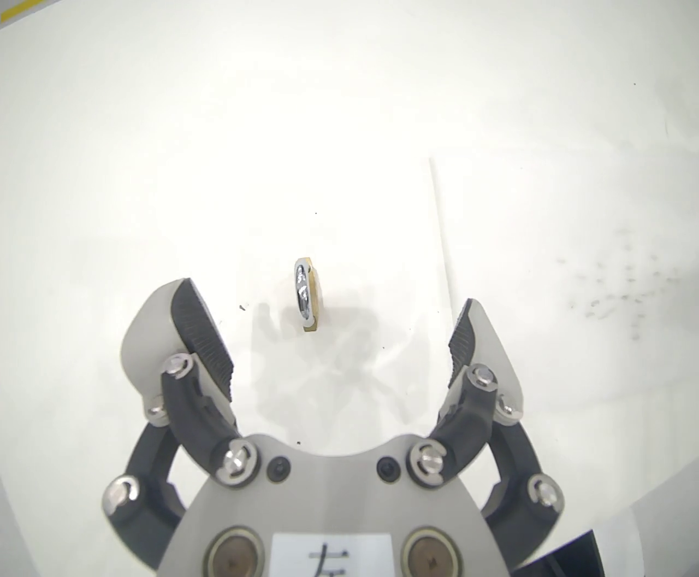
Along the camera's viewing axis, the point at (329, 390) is 182 mm out.
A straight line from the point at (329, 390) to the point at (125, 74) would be 297 mm long.
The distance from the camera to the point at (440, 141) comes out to 199 mm.
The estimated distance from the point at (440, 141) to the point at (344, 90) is 86 mm.
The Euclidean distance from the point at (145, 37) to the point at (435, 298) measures 320 mm.
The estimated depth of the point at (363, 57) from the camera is 203 mm.
